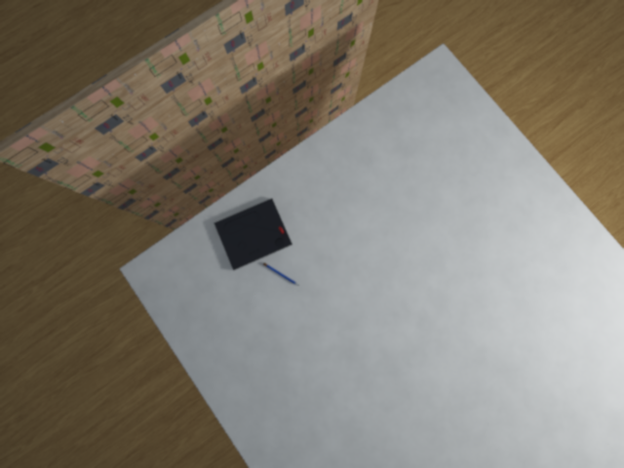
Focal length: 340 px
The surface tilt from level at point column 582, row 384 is 0°.
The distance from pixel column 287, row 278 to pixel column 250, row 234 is 13.9 cm.
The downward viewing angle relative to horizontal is 82°.
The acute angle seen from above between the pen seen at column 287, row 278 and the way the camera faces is 59°.
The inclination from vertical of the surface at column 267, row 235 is 90°.
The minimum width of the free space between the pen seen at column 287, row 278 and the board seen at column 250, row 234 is 1.2 cm.
